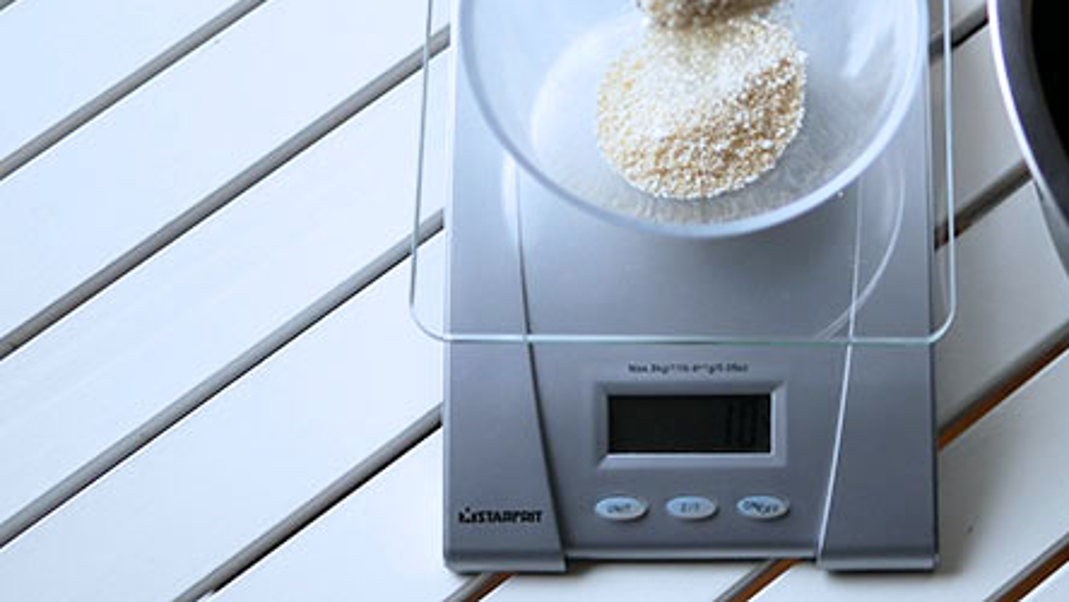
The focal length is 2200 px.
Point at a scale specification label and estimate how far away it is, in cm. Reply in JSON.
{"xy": [687, 367], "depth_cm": 62.1}
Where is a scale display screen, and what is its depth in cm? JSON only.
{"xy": [689, 425], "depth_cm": 62.4}
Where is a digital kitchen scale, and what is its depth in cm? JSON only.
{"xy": [680, 321], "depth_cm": 62.0}
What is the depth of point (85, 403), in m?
0.639
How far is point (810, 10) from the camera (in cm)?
63.2
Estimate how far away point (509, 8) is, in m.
0.623
